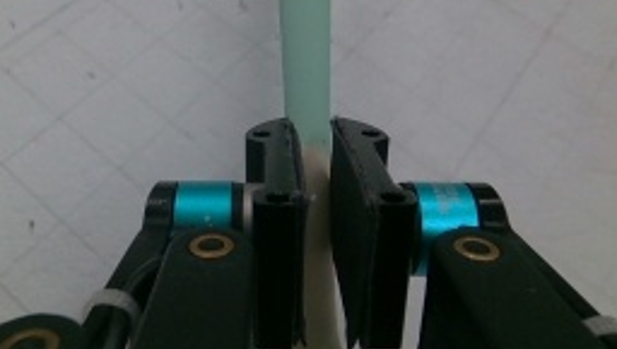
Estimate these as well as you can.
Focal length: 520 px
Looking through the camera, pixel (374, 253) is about 7.6 cm away.
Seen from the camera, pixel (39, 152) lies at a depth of 13.4 cm.
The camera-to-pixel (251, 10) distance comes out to 17.0 cm.
